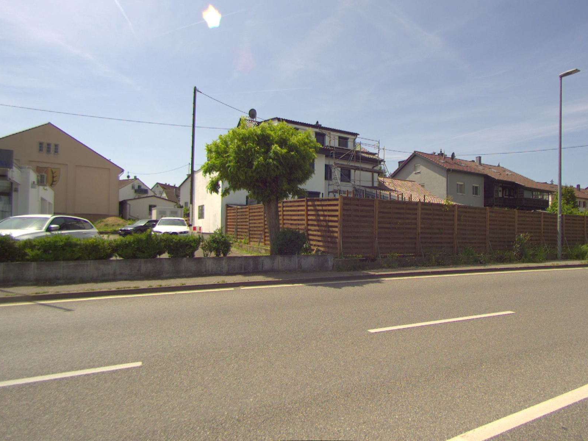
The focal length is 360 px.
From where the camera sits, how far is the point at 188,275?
29.2 ft

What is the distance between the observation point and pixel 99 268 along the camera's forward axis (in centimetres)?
856

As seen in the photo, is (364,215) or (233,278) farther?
(364,215)

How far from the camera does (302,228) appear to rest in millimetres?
10628

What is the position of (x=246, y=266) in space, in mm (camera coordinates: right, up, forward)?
(-1288, -1202, 9920)

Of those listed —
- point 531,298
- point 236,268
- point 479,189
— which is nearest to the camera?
point 531,298

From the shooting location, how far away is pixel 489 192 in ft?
134

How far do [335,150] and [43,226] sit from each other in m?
22.3

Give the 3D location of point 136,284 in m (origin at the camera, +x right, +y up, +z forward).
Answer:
(-3.20, -1.27, 7.61)

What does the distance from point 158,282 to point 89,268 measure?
6.06ft

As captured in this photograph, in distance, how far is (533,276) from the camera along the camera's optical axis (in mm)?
10099

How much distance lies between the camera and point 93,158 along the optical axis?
49335 millimetres

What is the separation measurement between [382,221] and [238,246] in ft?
27.4

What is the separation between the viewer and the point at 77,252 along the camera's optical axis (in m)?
8.45

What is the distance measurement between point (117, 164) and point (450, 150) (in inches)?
1705

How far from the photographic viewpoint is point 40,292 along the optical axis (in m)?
6.99

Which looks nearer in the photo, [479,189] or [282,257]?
[282,257]

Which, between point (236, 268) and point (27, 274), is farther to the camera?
point (236, 268)

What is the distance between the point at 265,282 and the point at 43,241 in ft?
16.0

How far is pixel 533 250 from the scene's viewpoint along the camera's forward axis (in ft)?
49.1

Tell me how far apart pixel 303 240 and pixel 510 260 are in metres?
7.96

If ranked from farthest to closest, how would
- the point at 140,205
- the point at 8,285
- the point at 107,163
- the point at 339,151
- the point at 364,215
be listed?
the point at 140,205
the point at 107,163
the point at 339,151
the point at 364,215
the point at 8,285

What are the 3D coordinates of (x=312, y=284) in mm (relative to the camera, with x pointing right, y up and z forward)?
(464, -1457, 8567)
